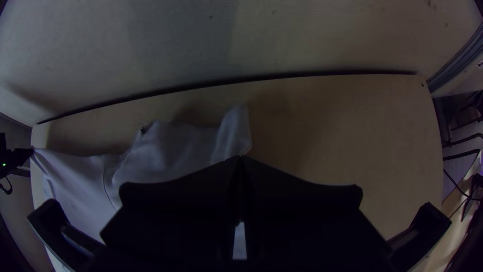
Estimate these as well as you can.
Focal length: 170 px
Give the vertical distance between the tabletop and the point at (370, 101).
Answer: 0.000 meters
